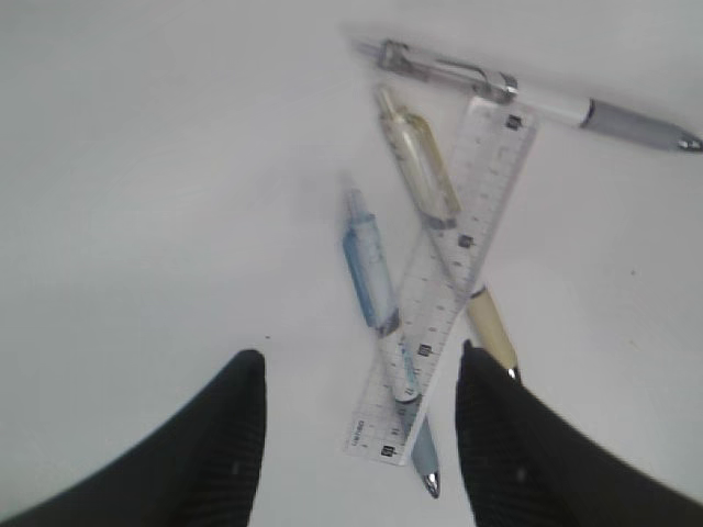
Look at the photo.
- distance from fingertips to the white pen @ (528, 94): 14.3 cm
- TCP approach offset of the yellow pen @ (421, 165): 10.7 cm
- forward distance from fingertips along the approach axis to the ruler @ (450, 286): 10.8 cm
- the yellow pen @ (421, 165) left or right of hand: Right
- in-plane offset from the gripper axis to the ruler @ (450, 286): Right 3.9 cm / down 2.6 cm
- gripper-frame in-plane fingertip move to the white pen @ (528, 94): Right 6.5 cm / up 5.2 cm
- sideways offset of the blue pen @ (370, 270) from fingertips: Right 0.5 cm
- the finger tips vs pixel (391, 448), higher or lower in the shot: Higher
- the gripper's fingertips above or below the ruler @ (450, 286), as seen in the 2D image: Below
